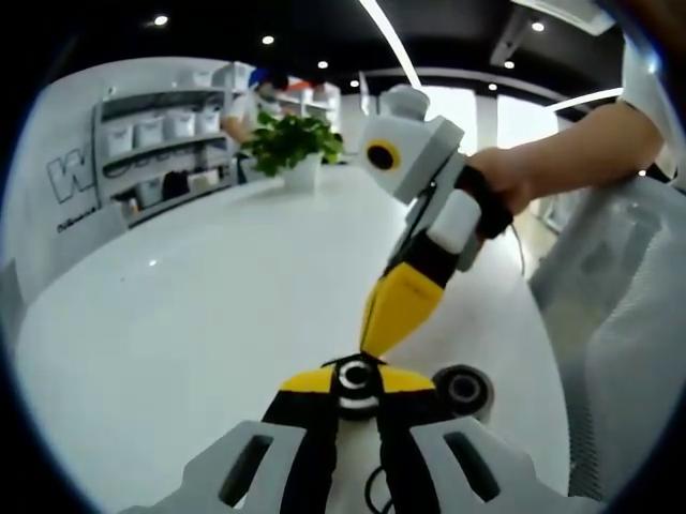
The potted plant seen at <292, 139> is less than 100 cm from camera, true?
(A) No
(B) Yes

B

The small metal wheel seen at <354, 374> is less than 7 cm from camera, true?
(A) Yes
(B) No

B

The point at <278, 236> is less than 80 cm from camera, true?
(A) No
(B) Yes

B

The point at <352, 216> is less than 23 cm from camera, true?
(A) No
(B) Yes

A

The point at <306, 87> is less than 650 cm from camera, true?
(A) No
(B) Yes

B

